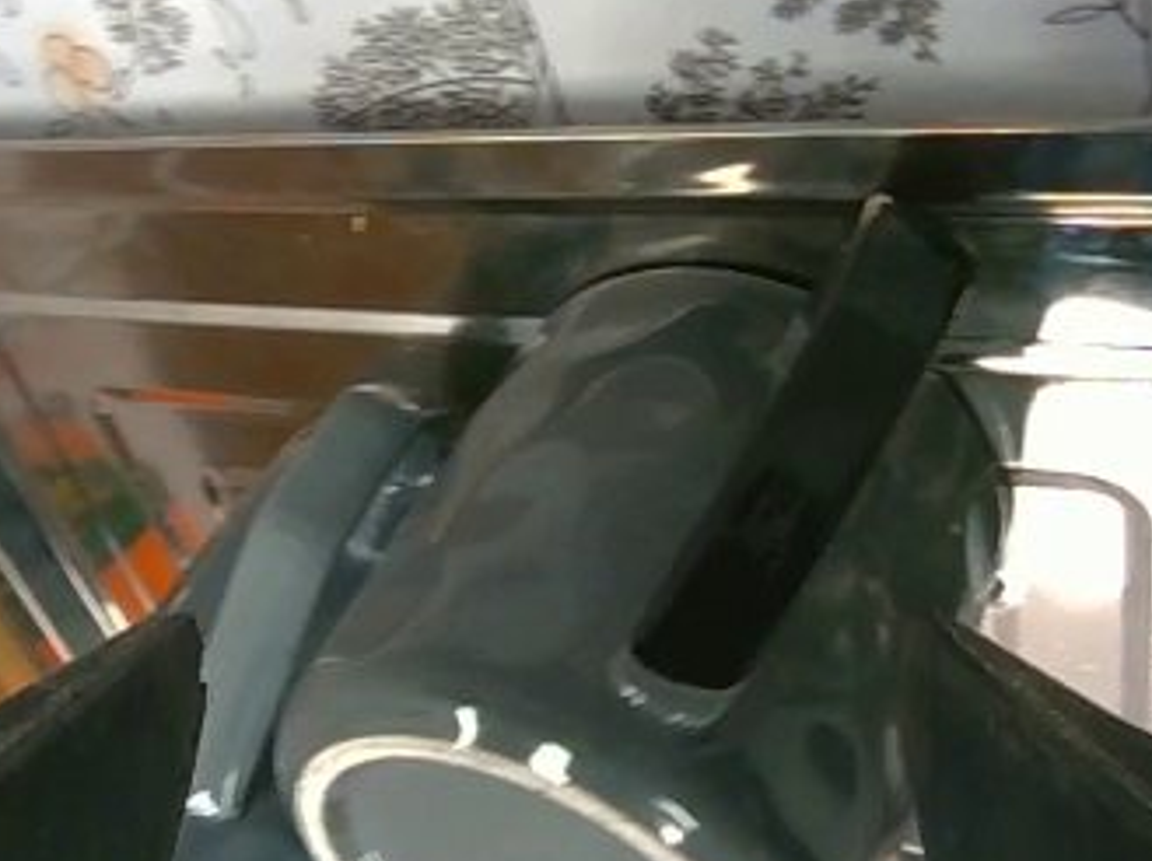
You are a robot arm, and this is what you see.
To place the steel tray located at (491, 183) at the handle, the robot would have to move it horizontally to the right in the image.
The answer for where the steel tray located at (491, 183) is vertically in the image relative to the handle is up.
